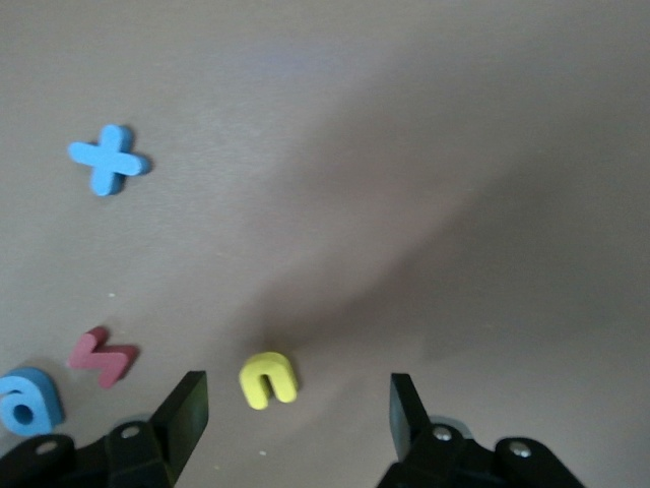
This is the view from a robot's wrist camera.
(1) To get to the red letter located at column 103, row 358, what vertical direction in the photo does the blue cross located at column 110, row 160 need to move in?
Solution: Down.
(2) From the blue cross located at column 110, row 160, is the gripper toward the left or right edge of the image?
Solution: Right.
(3) Would moving the gripper to the right take it toward the red letter located at column 103, row 358? Write 1 for yes and 0 for no.
Solution: 0
